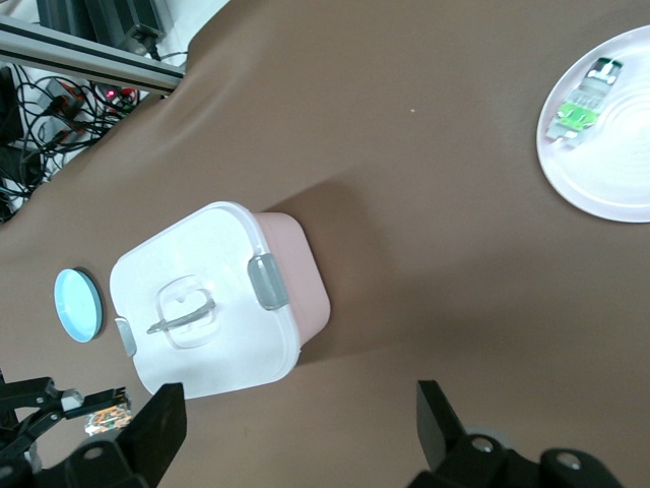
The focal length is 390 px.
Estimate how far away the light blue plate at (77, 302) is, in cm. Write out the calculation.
Real size ≈ 18.4 cm
Edges: (67, 268), (89, 340)
Size in pixels = sqrt((89 - 67)^2 + (340 - 268)^2) = 75 px
Depth = focal length * real size / size in pixels = 390 * 18.4 / 75 = 95.7 cm
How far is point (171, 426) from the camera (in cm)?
13.5
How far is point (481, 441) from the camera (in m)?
0.10
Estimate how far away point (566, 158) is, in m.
0.42
